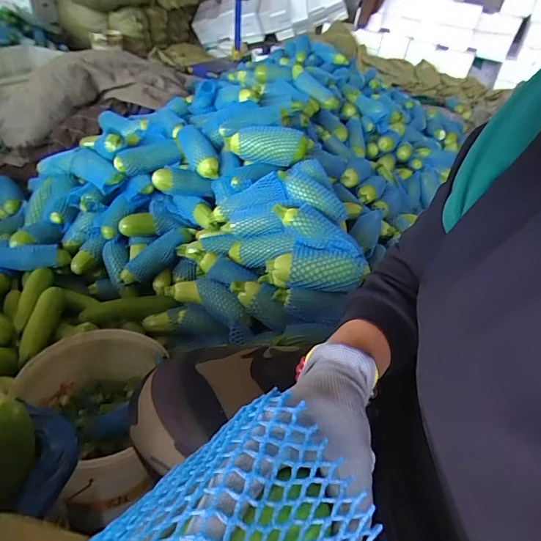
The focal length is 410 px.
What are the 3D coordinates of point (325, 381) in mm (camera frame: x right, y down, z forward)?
(38, 77, 284)

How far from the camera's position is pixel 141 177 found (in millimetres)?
1122

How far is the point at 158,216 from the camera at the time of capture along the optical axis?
3.526 feet

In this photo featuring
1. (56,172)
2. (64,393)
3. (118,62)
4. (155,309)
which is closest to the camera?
(64,393)

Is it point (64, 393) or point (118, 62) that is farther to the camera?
point (118, 62)

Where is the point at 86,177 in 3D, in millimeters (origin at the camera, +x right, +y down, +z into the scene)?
(-511, -258, 1141)

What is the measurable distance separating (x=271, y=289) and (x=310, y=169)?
0.323 metres

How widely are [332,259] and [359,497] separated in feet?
2.028

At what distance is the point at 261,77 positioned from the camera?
1653mm

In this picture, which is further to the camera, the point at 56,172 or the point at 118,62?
the point at 118,62

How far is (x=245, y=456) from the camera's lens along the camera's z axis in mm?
214

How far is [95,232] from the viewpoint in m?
1.116

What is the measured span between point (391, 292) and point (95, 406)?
628mm

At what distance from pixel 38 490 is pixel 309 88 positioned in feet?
4.962

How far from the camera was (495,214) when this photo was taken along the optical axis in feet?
0.801

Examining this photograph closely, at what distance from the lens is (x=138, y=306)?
99.6 centimetres

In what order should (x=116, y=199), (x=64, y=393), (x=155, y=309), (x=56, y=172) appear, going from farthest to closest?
(x=56, y=172)
(x=116, y=199)
(x=155, y=309)
(x=64, y=393)

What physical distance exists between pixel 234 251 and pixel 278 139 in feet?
0.986

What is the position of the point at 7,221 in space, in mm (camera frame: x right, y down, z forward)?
(-859, -159, 1338)

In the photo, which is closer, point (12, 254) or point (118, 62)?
point (12, 254)

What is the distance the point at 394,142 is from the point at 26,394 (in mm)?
1538

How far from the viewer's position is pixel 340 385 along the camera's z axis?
0.928 ft

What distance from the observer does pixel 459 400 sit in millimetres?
218
